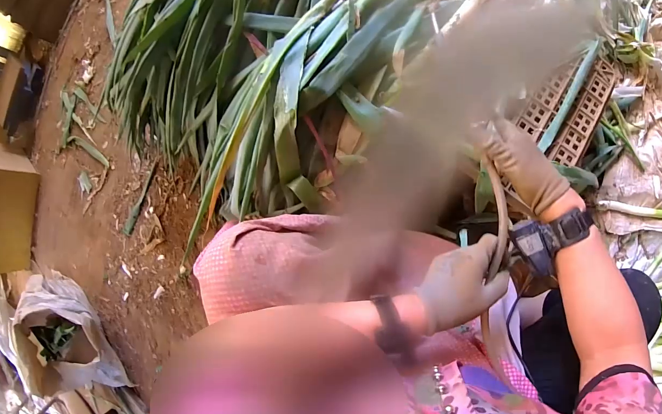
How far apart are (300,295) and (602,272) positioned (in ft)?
1.108

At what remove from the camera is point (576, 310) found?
0.944ft

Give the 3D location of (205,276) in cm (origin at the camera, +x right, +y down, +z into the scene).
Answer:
(-14.8, 7.9, 36.2)

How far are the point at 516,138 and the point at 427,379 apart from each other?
30.0cm

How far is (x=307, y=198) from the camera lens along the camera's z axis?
1.875 ft

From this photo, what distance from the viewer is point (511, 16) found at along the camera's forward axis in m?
0.488

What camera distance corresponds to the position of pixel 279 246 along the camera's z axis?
1.268 ft

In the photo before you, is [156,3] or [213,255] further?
[156,3]

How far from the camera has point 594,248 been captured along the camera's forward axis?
0.276 m

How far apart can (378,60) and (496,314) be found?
0.456 metres

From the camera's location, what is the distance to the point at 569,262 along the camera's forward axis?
0.300 m

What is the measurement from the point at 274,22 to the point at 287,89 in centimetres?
18.3

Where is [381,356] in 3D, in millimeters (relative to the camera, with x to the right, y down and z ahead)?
(46, 155, 318)

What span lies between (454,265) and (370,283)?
171 millimetres

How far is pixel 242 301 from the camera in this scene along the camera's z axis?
34.4 centimetres

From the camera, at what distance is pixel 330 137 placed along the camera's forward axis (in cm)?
53.0

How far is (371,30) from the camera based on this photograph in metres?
0.468

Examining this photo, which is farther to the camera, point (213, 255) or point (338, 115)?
point (338, 115)

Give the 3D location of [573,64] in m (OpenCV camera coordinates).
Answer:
(0.483, -0.298, 0.503)

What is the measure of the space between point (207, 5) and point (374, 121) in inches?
16.00
